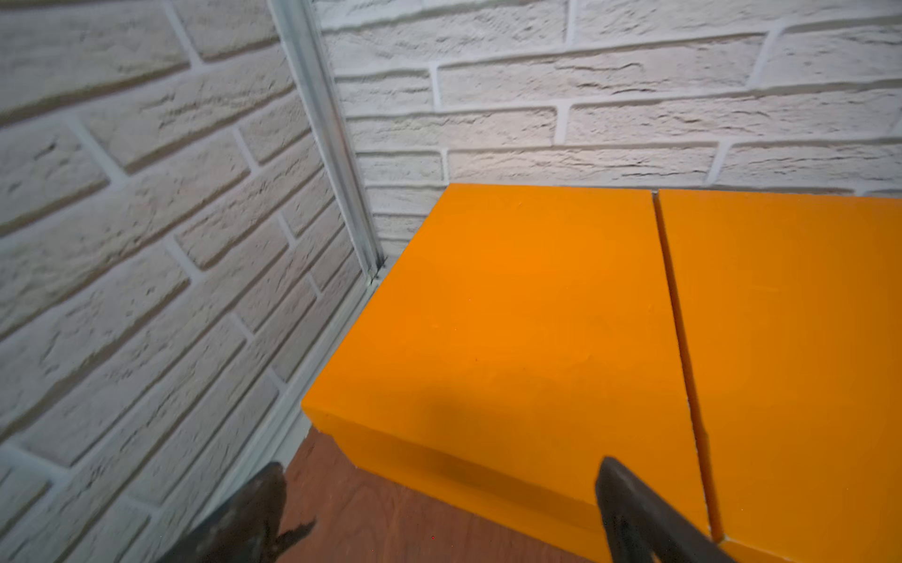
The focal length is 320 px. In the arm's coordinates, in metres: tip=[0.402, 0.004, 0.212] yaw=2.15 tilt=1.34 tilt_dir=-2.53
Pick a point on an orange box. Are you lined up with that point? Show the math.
Orange box: at (502, 372)
Spot straight below the gripper: (471, 550)
Error right in the picture ≈ 0.028 m
Error up in the picture ≈ 0.093 m
Picture right, in the arm's axes = (cos(yaw), sin(yaw)) = (cos(2.15), sin(2.15)) = (-0.547, 0.837)
Picture up, in the arm's axes = (-sin(yaw), cos(yaw)) = (-0.837, -0.547)
Move = error right × picture right + error up × picture up = 0.028 × (-0.547, 0.837) + 0.093 × (-0.837, -0.547) = (-0.093, -0.027) m
Goal = tip + move = (0.402, 0.004) + (-0.093, -0.027) = (0.309, -0.023) m
Length of the move = √((-0.093)² + (-0.027)²) = 0.097 m
Lined up (within 0.02 m)? 0.097 ≥ 0.02, so no
